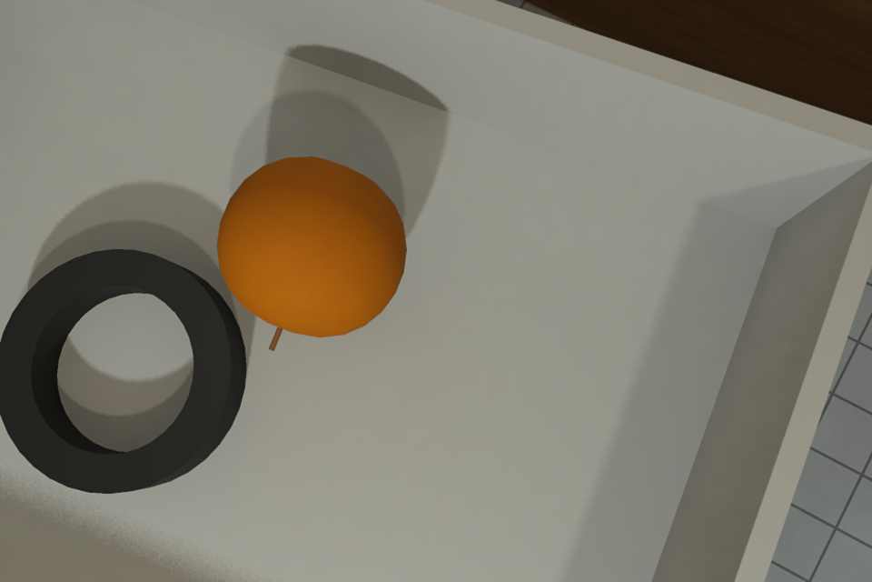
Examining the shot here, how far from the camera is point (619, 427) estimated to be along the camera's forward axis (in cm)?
40.6

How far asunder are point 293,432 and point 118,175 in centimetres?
15.5

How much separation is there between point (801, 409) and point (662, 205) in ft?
0.501

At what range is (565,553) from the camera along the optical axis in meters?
0.400

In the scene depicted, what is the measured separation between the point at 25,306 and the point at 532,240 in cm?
23.7

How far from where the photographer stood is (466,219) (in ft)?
1.393

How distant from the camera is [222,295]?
0.429 metres

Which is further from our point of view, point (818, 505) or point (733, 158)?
point (818, 505)

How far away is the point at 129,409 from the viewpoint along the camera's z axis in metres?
0.425

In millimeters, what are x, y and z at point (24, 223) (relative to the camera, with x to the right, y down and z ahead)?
(-204, -34, 442)

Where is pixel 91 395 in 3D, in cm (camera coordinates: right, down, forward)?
(-16.5, 5.0, 42.7)

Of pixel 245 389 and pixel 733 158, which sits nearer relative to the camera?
pixel 733 158

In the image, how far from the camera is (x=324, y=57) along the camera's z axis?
424 mm

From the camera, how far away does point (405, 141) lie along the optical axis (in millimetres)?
432

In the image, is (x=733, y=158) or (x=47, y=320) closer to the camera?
(x=733, y=158)

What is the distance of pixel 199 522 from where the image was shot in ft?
1.361

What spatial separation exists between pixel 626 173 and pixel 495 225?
0.066m

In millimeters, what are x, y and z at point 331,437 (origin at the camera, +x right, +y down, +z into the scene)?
(-49, 68, 415)

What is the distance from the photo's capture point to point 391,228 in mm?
368

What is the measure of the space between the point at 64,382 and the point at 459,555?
205 millimetres

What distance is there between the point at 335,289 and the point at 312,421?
0.091 m
